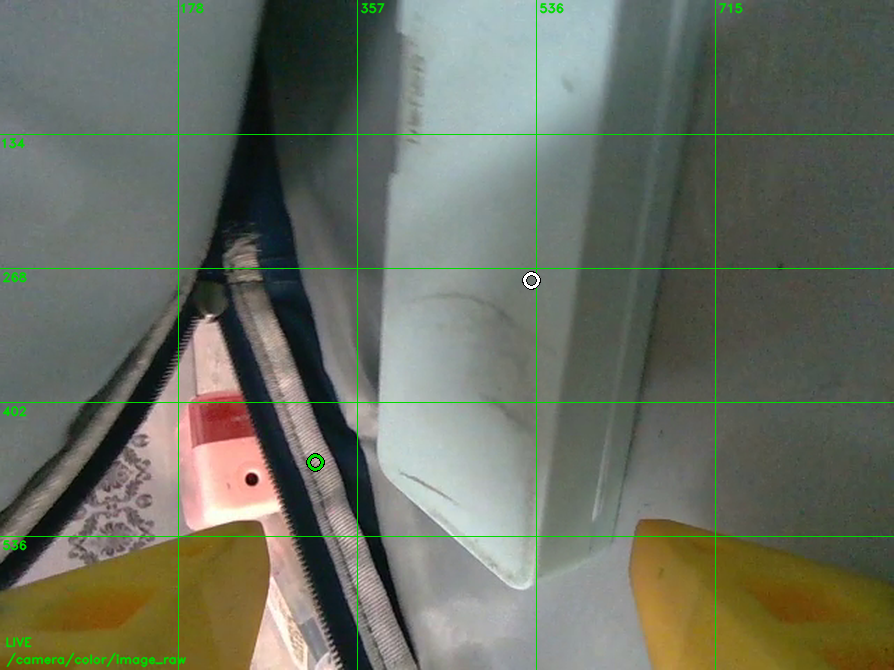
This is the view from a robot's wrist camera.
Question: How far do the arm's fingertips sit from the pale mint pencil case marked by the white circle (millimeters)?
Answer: 47 millimetres

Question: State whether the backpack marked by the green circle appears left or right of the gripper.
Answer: left

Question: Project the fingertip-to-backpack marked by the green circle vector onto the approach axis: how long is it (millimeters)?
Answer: 61 millimetres

